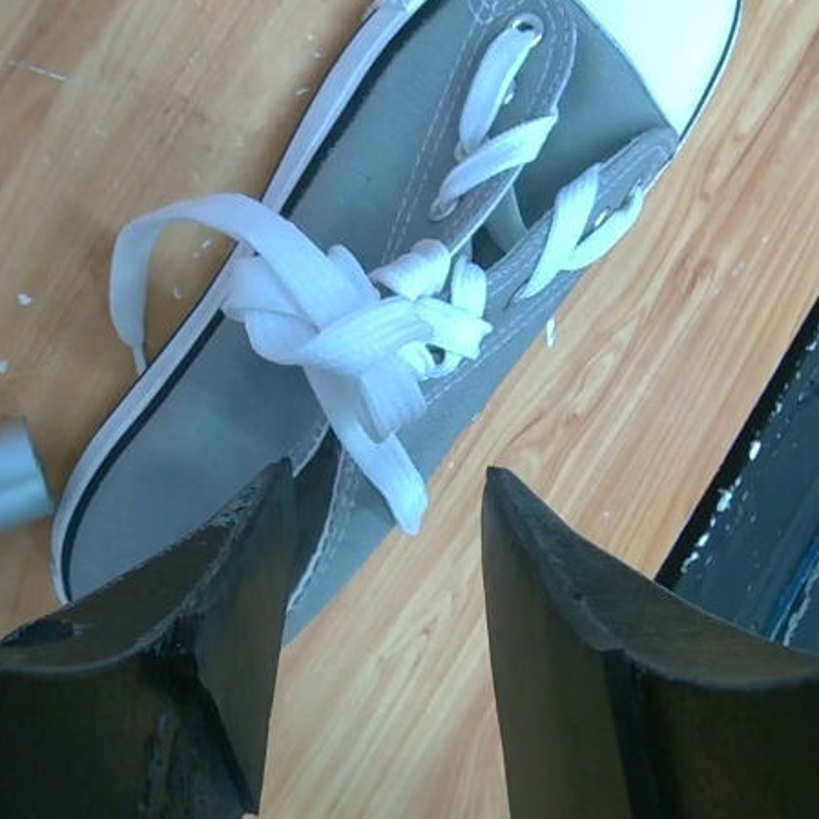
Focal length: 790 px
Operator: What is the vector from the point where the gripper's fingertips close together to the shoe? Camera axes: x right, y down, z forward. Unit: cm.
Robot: (3.0, -8.8, 4.0)
